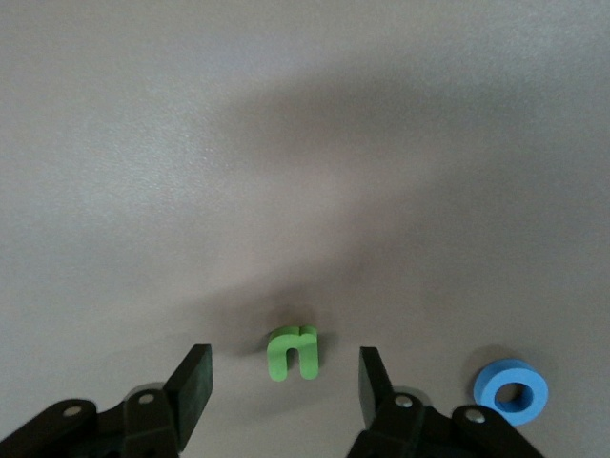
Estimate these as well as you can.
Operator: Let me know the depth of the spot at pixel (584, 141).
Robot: About 15.9 cm from the camera.
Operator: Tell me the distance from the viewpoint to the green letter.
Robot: Close to 17.4 cm.
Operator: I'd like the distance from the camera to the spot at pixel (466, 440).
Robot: Around 9.7 cm.
